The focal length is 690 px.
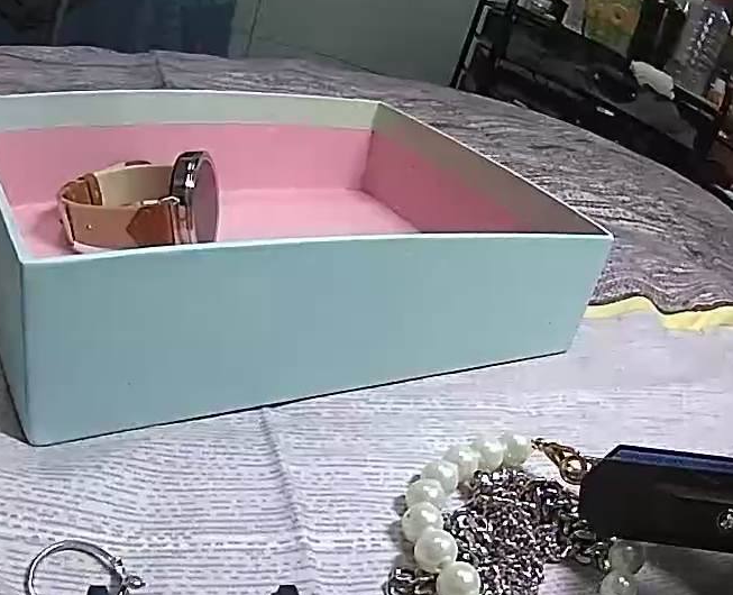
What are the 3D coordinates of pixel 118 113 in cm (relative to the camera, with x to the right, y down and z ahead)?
(-9.6, -7.7, 26.1)

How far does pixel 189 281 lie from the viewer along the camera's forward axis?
14.7 centimetres

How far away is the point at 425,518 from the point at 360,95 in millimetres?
425

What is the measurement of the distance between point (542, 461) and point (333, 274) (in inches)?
3.25

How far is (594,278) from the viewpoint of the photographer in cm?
24.4

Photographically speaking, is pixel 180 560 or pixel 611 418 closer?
pixel 180 560

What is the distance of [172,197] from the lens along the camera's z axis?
22.4cm

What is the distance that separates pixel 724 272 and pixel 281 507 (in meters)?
0.475

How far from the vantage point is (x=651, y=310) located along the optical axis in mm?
311

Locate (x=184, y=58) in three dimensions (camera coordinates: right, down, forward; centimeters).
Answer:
(-13.9, -20.2, 53.6)

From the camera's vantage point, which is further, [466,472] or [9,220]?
[466,472]

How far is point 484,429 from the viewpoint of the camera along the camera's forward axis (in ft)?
0.656

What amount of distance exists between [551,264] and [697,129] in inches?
33.35

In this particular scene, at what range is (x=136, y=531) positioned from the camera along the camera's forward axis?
0.131 m

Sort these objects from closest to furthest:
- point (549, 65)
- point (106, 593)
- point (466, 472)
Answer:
point (106, 593)
point (466, 472)
point (549, 65)

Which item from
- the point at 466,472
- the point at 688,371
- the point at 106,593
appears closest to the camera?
the point at 106,593

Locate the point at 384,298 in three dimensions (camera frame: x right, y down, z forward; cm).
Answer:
(0.5, 0.0, 18.5)

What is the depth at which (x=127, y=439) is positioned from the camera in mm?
153

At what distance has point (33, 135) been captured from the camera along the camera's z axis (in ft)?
0.796

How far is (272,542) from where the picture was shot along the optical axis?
14.1 cm

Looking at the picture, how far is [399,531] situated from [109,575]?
68 millimetres

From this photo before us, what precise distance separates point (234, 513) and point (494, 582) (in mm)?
61

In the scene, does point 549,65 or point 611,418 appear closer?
point 611,418
